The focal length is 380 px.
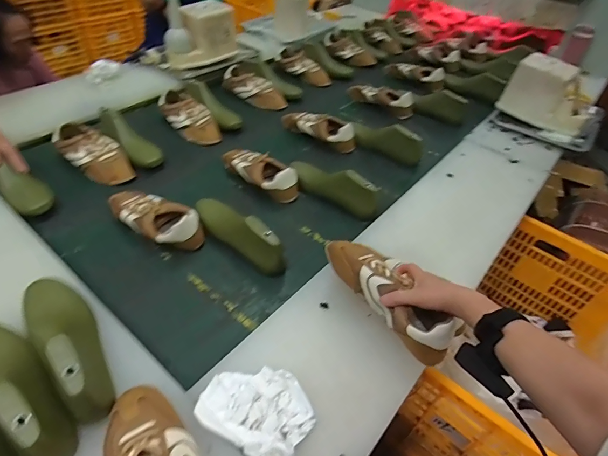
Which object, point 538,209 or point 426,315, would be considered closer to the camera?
point 426,315

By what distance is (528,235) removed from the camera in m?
1.074

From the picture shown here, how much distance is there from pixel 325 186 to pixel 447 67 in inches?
48.31

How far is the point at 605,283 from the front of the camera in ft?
3.314

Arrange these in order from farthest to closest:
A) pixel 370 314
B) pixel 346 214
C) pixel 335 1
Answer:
pixel 335 1, pixel 346 214, pixel 370 314

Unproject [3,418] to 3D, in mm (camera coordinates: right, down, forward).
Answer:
(-338, 214, 429)

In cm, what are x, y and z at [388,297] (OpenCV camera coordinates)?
(12.5, 10.2, 55.9)

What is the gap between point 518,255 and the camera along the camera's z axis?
1125mm

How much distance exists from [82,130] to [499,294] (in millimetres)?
1306

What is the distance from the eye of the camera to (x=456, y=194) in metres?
0.972

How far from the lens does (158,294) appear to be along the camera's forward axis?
0.692 meters

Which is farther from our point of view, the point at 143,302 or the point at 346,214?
the point at 346,214

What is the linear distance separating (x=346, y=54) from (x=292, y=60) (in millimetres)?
286

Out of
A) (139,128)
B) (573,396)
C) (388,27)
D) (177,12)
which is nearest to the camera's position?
(573,396)

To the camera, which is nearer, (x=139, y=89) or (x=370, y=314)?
(x=370, y=314)

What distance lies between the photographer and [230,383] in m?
0.547

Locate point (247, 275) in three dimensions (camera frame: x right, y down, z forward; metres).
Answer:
(-0.113, 0.095, 0.766)

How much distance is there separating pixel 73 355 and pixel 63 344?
19 mm

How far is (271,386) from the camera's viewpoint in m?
0.544

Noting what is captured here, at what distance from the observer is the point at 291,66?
4.726ft

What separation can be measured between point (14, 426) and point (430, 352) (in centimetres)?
51.0

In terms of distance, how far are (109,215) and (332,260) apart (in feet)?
1.720

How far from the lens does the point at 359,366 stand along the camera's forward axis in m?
0.614
